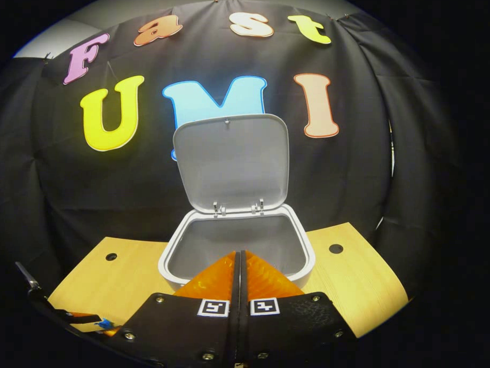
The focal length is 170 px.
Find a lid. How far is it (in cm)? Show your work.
Position in the image: (231, 148)
Opposite edges: (179, 170), (288, 158)
Apparent span = sqrt((288 - 179)^2 + (170 - 158)^2) = 110 px
True span: about 18.8 cm
Depth = focal length * true span / apparent span = 170 * 18.8 / 110 = 29.1 cm
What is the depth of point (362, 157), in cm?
59.0
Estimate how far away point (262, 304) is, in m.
0.062
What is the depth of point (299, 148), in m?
0.575
